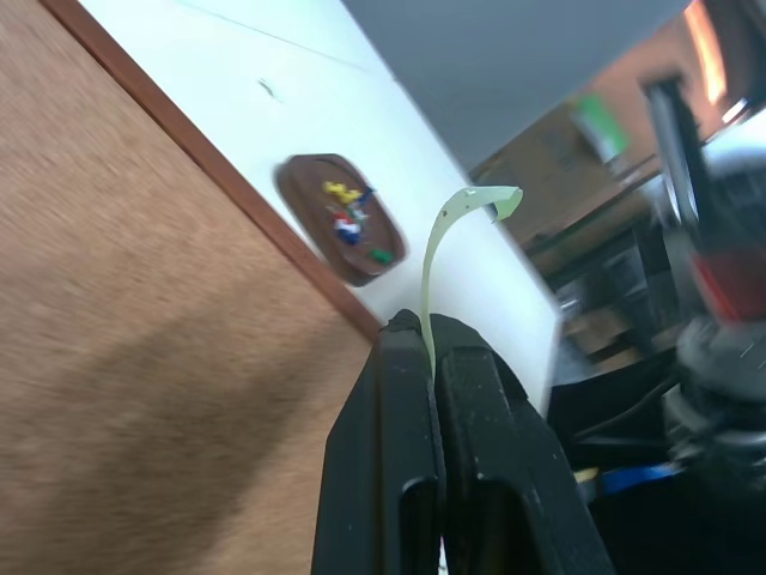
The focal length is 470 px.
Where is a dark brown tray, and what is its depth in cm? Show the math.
Position in the image: (314, 191)
Edge pixels: (301, 156), (383, 272)
Size in the image = sqrt((383 - 301)^2 + (272 - 156)^2) = 142 px
True size ≈ 9.0 cm
Depth = focal length * true size / size in the image = 470 * 9.0 / 142 = 29.8 cm
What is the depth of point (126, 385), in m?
0.13
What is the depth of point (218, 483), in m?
0.14
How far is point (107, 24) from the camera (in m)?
0.23
